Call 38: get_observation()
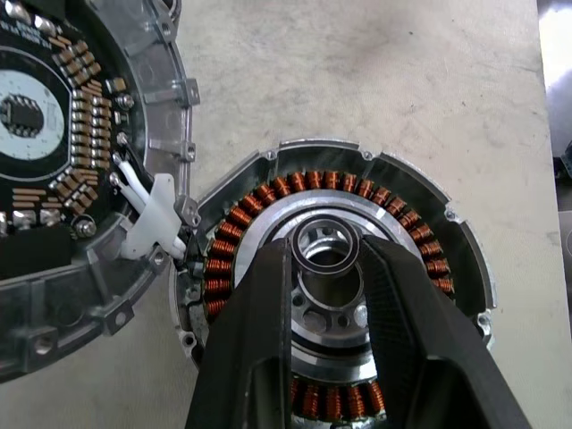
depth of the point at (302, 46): 17.9 cm
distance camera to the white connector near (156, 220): 9.1 cm
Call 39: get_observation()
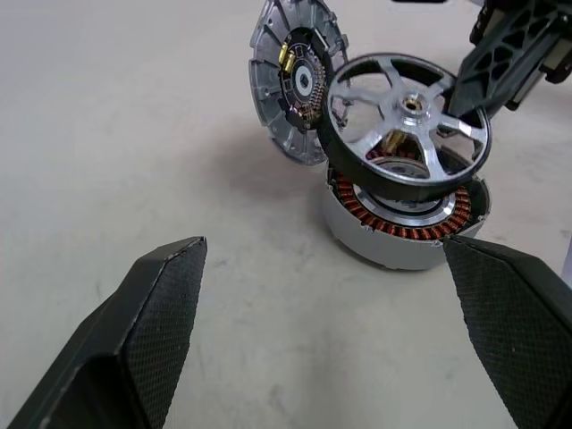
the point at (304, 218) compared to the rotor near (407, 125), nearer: the rotor near (407, 125)
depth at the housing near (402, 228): 16.3 cm
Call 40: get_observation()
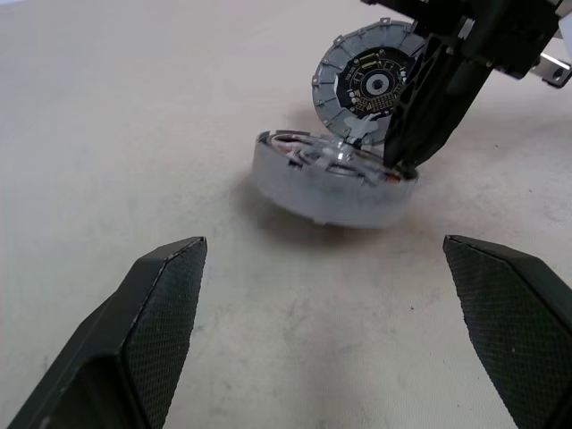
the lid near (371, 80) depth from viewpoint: 21.1 cm
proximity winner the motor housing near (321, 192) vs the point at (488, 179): the motor housing near (321, 192)
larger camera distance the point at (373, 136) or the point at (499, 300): the point at (373, 136)
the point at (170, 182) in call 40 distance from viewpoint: 23.6 cm
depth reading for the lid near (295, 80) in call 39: 16.5 cm
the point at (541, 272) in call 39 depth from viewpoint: 6.9 cm
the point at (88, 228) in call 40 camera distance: 20.4 cm
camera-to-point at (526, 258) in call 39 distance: 7.3 cm
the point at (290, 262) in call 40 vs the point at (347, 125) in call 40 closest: the point at (290, 262) in call 40
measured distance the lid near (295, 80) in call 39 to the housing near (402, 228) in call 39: 8.6 cm
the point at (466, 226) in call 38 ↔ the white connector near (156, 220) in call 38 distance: 9.4 cm
